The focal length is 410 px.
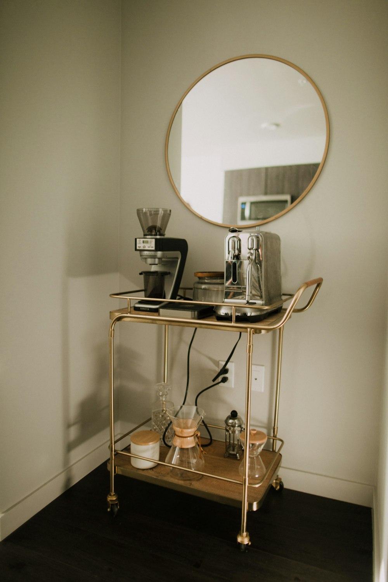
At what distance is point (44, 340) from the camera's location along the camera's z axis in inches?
58.5

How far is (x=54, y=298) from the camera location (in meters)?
1.52

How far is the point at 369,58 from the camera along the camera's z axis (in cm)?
139

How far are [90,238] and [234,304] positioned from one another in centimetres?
78

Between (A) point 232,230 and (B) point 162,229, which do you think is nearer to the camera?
(A) point 232,230

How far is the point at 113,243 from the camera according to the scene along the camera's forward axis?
184 cm

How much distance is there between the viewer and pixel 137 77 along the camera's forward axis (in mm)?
1789

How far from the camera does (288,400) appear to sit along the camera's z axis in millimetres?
1606

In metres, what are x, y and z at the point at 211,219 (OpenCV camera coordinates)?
(0.07, -0.29, 1.66)

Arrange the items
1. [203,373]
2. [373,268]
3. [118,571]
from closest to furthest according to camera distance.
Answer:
1. [118,571]
2. [373,268]
3. [203,373]

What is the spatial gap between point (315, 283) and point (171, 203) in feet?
2.41

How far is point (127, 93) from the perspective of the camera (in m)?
1.82

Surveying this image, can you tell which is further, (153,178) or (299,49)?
(153,178)

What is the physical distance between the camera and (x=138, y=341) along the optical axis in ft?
6.17

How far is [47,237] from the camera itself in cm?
146

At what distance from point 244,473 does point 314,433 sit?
1.59 feet

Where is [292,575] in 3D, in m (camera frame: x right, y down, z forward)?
(0.28, 0.82, 1.19)

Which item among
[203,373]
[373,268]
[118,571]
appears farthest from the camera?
[203,373]

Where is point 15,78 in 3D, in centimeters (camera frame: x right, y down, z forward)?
(-56, -67, 130)

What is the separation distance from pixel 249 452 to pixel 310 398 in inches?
14.2

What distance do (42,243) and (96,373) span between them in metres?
0.63

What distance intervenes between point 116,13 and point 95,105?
0.45 m
